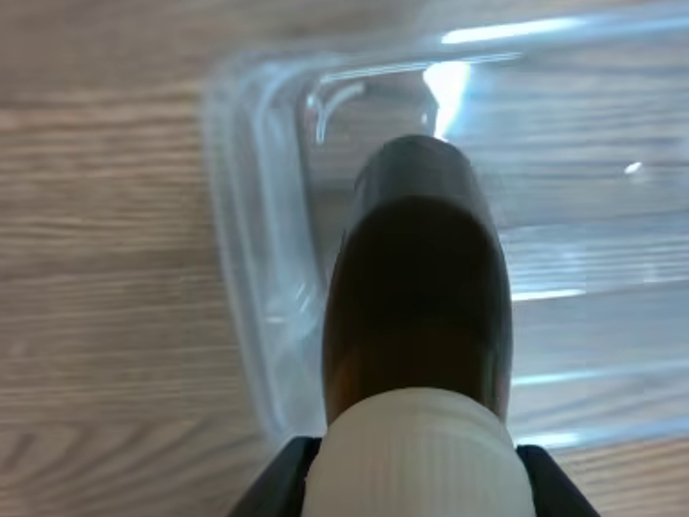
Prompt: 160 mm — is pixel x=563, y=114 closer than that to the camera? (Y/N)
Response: N

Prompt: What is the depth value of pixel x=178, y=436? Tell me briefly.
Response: Roughly 315 mm from the viewpoint.

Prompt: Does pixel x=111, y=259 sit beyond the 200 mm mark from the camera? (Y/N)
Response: Y

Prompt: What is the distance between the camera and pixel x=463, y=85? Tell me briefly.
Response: Looks like 249 mm.

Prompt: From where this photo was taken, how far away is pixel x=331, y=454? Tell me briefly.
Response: 78 mm, roughly.

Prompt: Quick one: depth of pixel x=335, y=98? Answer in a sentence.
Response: Pixel x=335, y=98 sits about 256 mm away.

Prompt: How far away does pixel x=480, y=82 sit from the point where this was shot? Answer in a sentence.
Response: Its depth is about 249 mm.

